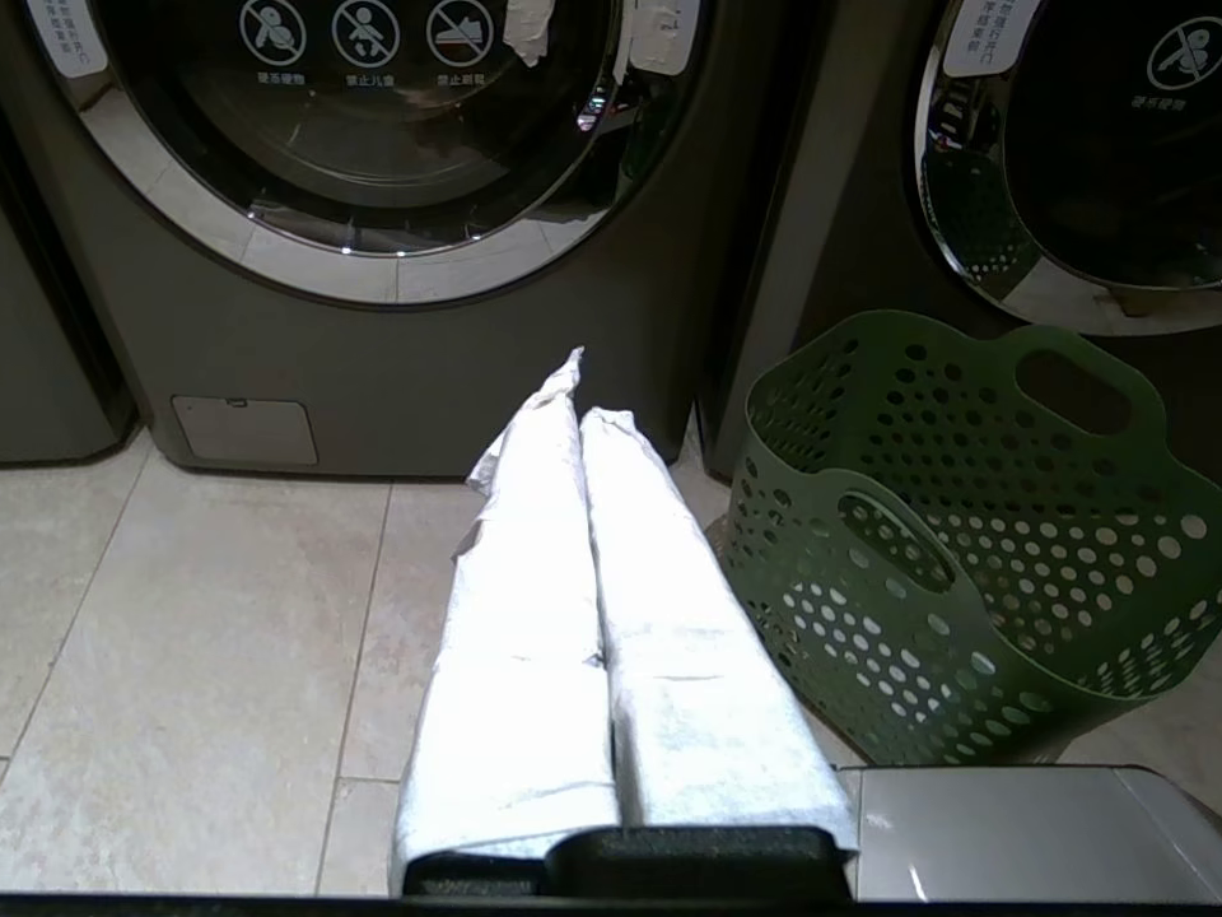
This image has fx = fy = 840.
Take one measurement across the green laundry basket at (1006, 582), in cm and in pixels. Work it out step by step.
True size: about 41.3 cm
Opposite edges: (824, 335), (1107, 720)
Size in the image = sqrt((1107 - 824)^2 + (720 - 335)^2) = 478 px
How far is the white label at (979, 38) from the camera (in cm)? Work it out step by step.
True size: about 5.6 cm
Opposite edges: (947, 38), (1024, 38)
Size in the image = 1024 - 947 = 77 px
Depth = focal length * true size / size in the image = 840 * 5.6 / 77 = 61.1 cm
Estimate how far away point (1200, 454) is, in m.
0.960
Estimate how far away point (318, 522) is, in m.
1.056
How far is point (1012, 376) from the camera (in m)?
0.780
